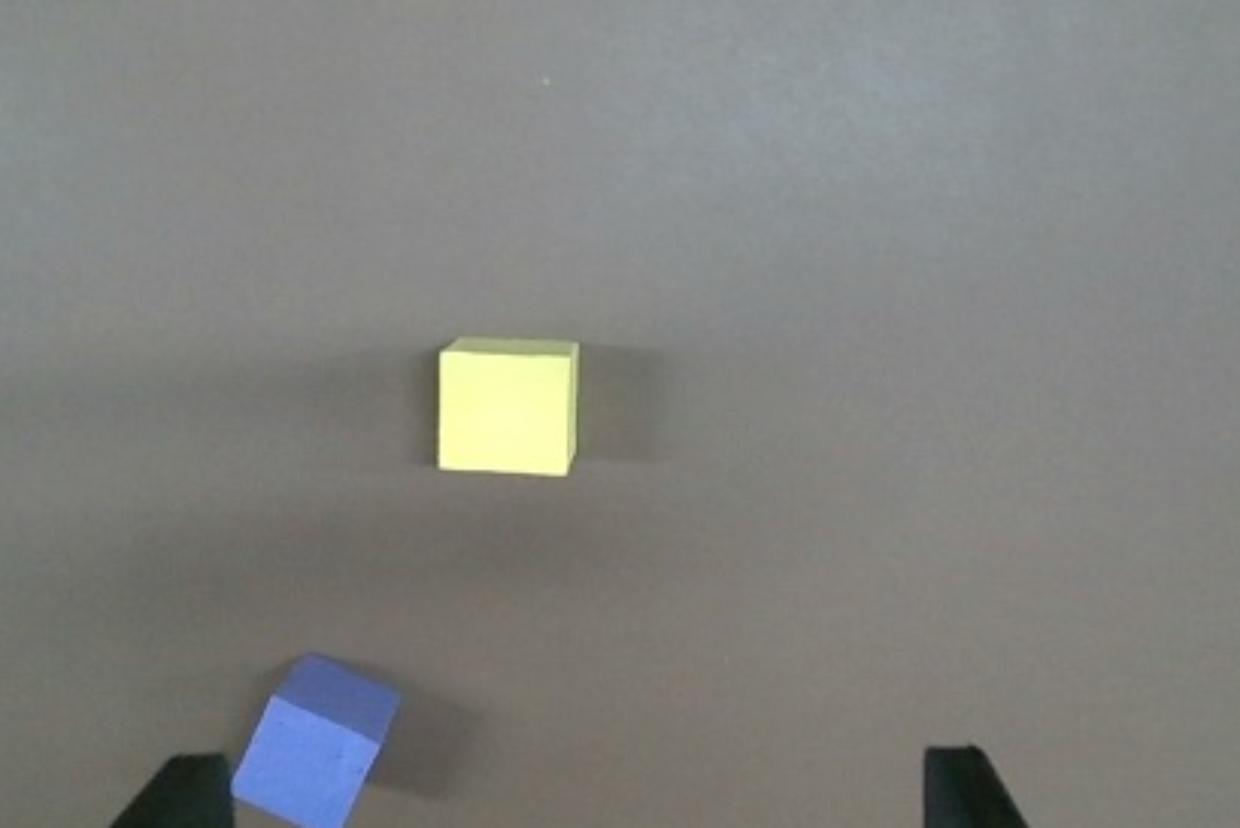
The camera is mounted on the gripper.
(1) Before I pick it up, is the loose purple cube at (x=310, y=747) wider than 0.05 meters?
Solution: yes
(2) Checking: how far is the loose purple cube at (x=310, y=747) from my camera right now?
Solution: approx. 59.0 centimeters
